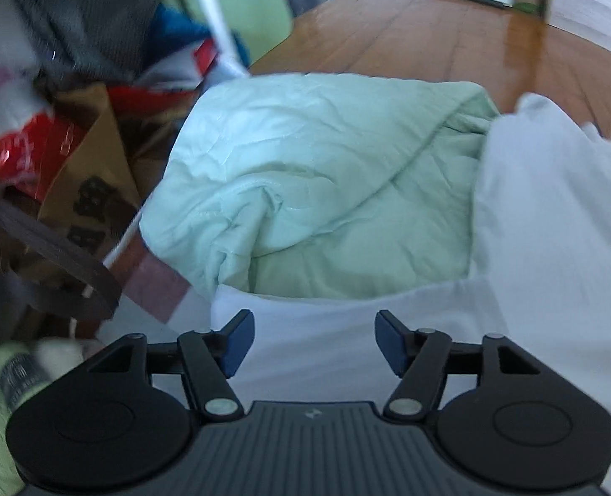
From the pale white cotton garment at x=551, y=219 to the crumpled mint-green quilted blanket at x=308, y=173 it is 270 millimetres.
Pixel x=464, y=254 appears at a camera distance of 257 millimetres.
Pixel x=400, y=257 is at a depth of 267 millimetres.
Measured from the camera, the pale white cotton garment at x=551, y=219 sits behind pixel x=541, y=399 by 208 millimetres.
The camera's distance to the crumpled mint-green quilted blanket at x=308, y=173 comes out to 302 millimetres.
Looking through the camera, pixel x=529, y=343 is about 205 millimetres away.
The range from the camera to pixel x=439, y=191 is 305 millimetres.
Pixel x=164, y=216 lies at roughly 314 millimetres from the camera.
